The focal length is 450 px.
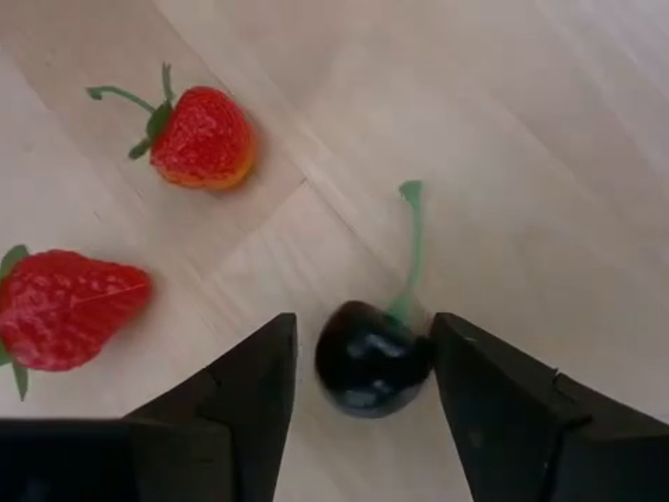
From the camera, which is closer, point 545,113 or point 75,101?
point 545,113

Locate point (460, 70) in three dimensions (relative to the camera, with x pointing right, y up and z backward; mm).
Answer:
(29, 41, -104)

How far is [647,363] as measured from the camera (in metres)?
0.094

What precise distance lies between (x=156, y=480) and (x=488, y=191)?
0.088 metres

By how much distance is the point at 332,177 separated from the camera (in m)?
0.111

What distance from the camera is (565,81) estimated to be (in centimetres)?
9.8

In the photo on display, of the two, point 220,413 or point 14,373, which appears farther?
point 14,373

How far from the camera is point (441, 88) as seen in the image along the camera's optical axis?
0.344ft

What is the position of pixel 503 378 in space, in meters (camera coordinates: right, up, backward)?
(0.027, -0.020, -0.071)

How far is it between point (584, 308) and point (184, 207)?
0.100m

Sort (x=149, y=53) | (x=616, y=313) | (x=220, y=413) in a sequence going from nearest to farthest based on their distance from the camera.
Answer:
(x=220, y=413) → (x=616, y=313) → (x=149, y=53)

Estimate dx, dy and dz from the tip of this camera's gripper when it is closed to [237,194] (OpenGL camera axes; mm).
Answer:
(-34, 35, -8)

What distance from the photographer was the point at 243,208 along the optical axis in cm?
11.7

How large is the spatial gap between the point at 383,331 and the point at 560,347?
0.039 m

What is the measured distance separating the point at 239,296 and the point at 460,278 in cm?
5.6

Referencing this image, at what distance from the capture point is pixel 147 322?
0.124m

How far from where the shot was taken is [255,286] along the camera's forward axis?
0.380 feet

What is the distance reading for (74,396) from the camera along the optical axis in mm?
130

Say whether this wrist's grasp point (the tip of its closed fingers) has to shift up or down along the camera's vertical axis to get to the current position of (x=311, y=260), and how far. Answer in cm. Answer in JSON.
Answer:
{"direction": "up", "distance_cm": 1.8}

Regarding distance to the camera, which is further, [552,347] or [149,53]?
[149,53]

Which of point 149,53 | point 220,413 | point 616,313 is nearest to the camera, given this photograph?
point 220,413

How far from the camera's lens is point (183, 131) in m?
0.105

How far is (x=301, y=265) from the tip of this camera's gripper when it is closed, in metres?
0.024

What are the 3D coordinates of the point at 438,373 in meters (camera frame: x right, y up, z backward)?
(0.023, -0.027, -0.100)

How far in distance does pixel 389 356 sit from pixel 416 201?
0.036 meters

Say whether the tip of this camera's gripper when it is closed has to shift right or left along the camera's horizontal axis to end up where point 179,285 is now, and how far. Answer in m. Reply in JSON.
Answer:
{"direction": "left", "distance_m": 0.051}

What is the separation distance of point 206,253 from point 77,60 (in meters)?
0.070
